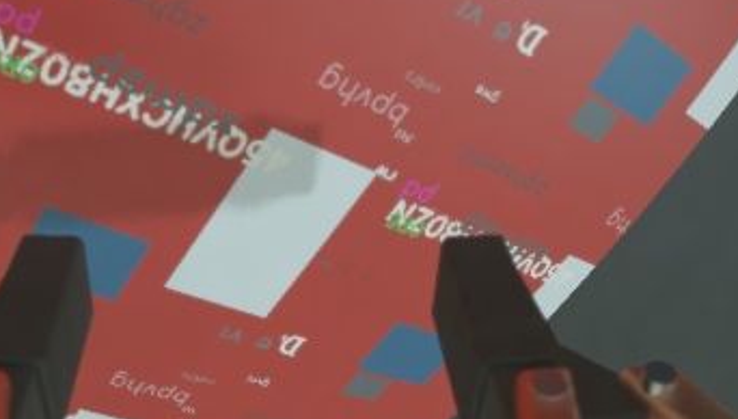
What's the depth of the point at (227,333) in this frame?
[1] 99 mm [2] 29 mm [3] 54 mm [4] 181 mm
4
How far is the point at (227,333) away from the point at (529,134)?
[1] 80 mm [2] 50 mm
1
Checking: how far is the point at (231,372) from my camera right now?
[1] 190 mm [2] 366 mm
1
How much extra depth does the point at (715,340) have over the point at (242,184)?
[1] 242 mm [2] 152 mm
1
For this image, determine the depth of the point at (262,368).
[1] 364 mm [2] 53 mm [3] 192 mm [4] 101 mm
3
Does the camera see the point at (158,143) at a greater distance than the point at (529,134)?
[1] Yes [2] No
2
